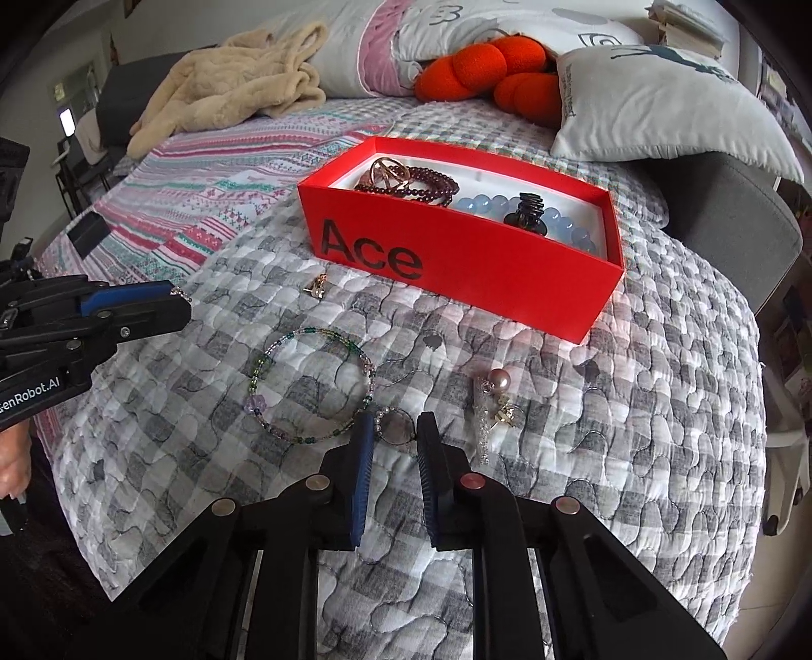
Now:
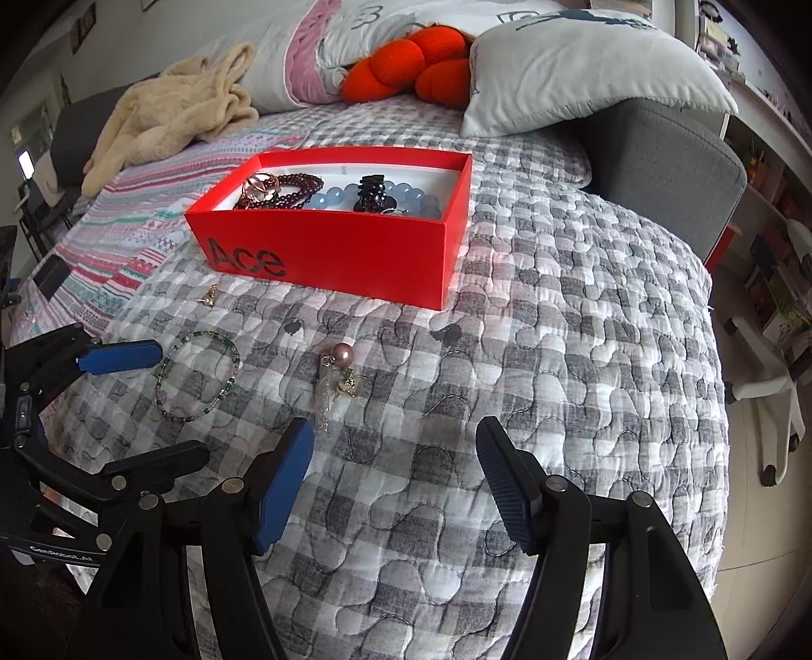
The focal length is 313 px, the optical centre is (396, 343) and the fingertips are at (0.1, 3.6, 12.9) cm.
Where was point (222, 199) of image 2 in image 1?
[336, 177]
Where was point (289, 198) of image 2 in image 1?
[423, 194]
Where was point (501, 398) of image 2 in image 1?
[631, 436]
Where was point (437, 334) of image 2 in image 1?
[579, 369]
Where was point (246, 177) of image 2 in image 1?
[363, 159]
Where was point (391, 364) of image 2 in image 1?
[541, 395]
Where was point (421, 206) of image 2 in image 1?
[574, 238]
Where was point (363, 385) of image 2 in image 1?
[517, 415]
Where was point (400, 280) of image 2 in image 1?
[555, 310]
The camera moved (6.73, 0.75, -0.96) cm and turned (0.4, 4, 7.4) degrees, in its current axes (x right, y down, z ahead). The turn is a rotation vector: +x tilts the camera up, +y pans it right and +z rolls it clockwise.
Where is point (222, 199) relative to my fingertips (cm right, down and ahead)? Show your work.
Match in image 1: (336, 177)
Lens distortion: too large to triangulate
Depth by eye ~ 19.4 cm
Right of the camera ~ -13.4 cm
Down from the camera ~ -11.0 cm
From the fingertips = (right, down, depth) - fingertips = (-13.4, -11.0, 19.4) - (0.1, 3.6, 12.9) = (-13.5, -14.6, 6.5) cm
Between the fingers? no
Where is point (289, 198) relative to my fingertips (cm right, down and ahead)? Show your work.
Match in image 1: (423, 194)
Lens distortion: too large to triangulate
Depth by eye ~ 18.1 cm
Right of the camera ~ -7.1 cm
Down from the camera ~ -9.5 cm
From the fingertips = (right, down, depth) - fingertips = (-7.1, -9.5, 18.1) - (0.1, 3.6, 12.9) = (-7.2, -13.1, 5.2) cm
Between the fingers? no
